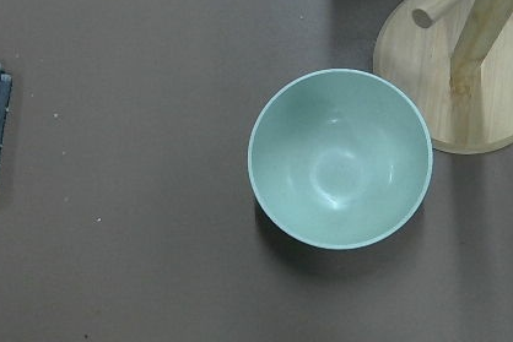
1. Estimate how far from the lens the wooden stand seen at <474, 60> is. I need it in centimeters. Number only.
43.3
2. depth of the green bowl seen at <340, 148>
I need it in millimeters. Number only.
468
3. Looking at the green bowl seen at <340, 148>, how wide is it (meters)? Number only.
0.135
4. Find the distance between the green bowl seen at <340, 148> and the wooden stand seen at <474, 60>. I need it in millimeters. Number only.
126
